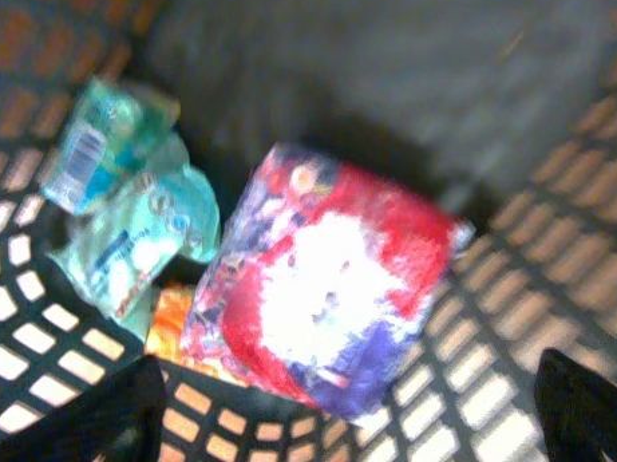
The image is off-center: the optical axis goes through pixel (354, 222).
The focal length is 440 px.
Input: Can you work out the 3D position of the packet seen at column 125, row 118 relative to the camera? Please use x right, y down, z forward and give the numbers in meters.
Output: [-0.121, -0.055, 0.232]
